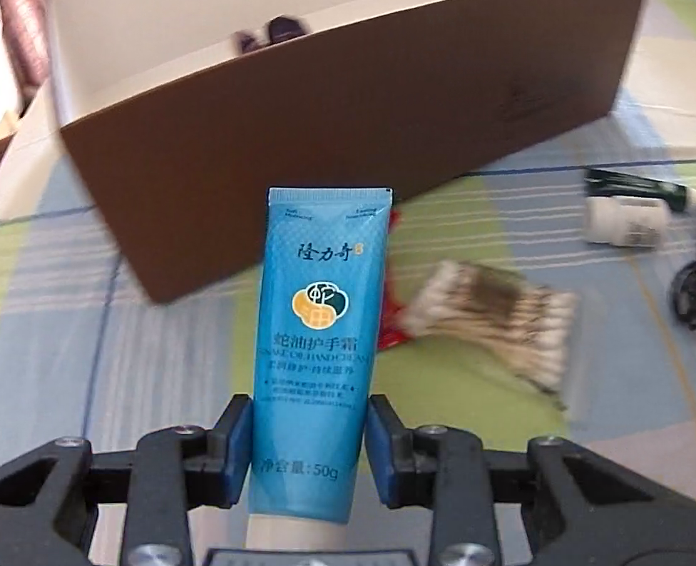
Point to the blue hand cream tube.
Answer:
(316,348)

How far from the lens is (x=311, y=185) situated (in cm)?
25.3

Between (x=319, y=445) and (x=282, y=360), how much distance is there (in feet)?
0.075

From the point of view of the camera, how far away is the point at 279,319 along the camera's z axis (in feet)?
0.428

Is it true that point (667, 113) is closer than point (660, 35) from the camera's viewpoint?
Yes

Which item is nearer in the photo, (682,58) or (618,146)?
(618,146)

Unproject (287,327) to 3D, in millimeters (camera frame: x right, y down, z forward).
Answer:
(-15, 11, 130)

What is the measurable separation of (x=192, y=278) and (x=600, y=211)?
0.719 ft

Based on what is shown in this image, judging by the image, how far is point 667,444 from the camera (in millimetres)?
205

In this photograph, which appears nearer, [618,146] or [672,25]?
[618,146]

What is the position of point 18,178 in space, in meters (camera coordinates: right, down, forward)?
(-0.247, -0.079, 0.339)

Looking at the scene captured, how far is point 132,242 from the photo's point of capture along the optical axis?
0.735ft

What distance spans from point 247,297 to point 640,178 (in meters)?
0.248

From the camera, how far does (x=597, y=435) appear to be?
21.2 centimetres

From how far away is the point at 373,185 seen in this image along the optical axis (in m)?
0.276

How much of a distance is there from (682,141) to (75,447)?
409mm

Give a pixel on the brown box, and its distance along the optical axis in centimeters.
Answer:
(393, 109), 24.1 centimeters

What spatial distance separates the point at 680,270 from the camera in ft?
0.807

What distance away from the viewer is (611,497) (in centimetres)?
8.0
